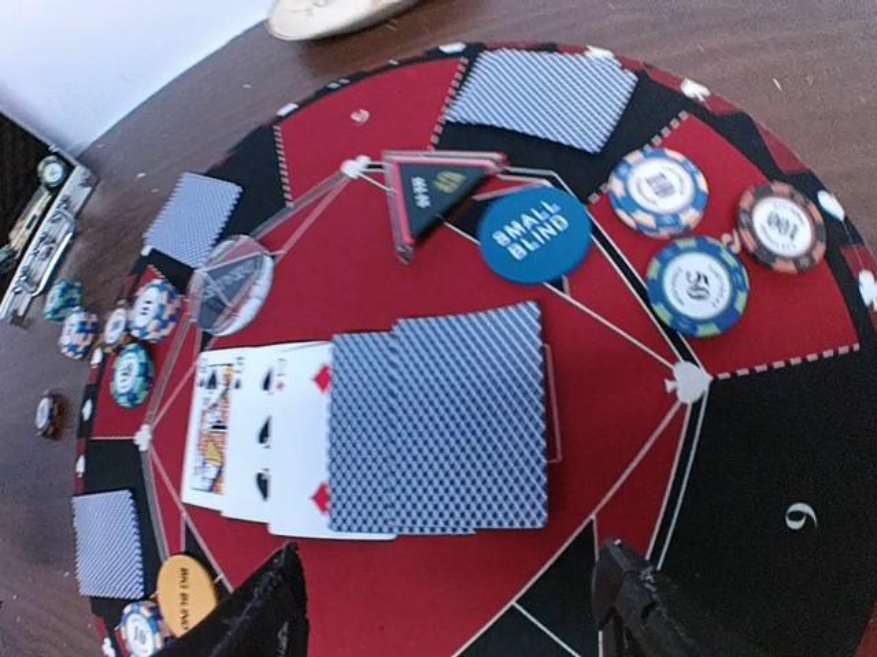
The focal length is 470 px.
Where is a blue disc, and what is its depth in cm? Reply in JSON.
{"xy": [535, 232], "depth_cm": 19.2}
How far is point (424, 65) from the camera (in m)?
0.267
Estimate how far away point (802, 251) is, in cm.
14.2
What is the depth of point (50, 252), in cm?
38.3
